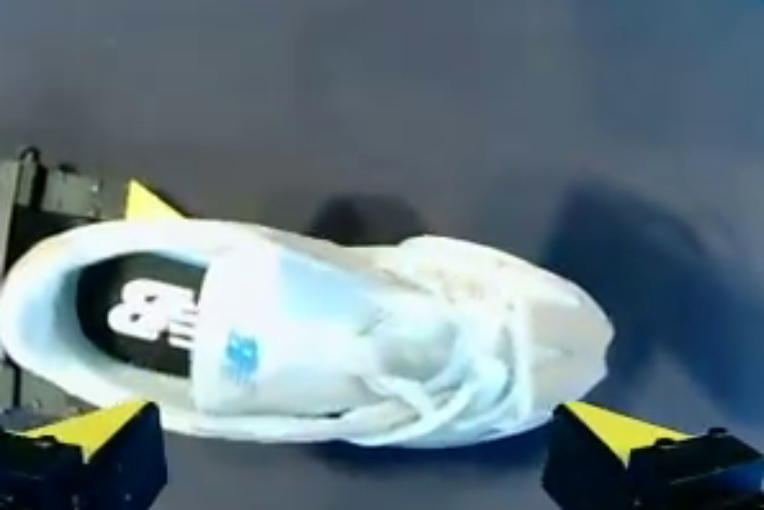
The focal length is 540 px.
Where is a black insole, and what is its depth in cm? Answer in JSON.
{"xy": [135, 300], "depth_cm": 24.1}
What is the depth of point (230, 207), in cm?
29.1
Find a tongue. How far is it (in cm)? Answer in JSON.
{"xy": [289, 330], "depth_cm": 19.9}
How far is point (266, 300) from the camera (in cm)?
19.7
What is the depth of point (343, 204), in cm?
29.7
